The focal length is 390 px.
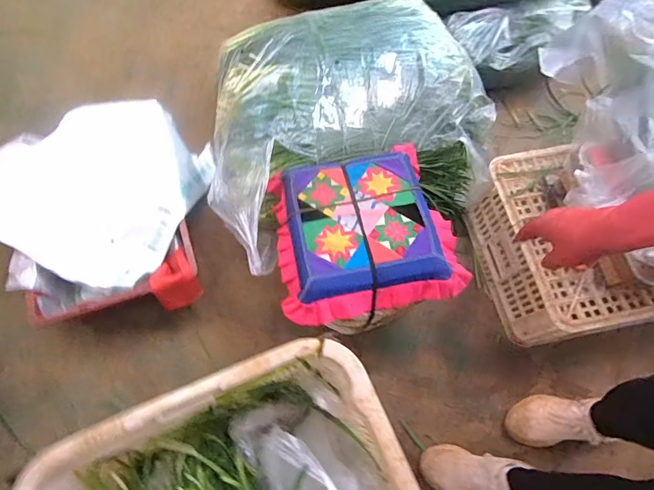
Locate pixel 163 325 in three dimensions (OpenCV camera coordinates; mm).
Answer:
(-376, 186, 863)

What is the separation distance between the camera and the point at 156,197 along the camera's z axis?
88.0 centimetres

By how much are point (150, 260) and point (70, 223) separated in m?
0.204

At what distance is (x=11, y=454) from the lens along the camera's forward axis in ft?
2.503

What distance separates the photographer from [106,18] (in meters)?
1.185

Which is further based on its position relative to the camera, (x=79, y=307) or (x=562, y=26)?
(x=562, y=26)

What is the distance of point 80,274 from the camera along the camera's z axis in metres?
0.793

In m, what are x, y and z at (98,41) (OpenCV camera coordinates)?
(-0.679, -0.600, 1.145)

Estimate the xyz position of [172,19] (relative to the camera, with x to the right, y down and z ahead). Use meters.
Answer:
(-0.470, -0.682, 1.187)

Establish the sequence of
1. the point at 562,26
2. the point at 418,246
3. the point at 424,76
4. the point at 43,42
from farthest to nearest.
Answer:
the point at 43,42 > the point at 562,26 > the point at 424,76 > the point at 418,246

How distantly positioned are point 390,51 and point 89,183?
74.4 centimetres

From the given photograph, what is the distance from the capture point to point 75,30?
1161 mm

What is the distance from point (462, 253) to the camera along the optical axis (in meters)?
0.991

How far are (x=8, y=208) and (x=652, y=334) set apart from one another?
1.420m

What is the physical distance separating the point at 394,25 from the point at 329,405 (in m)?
0.839

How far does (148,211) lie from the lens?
870 millimetres

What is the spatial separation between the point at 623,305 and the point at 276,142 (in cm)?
73.9

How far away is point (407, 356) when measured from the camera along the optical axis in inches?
34.44

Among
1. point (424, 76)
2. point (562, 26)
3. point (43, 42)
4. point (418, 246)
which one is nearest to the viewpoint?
point (418, 246)

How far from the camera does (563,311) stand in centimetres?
75.2

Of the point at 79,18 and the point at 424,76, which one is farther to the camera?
the point at 79,18

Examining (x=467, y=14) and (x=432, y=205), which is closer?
(x=432, y=205)

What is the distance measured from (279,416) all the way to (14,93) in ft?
3.763
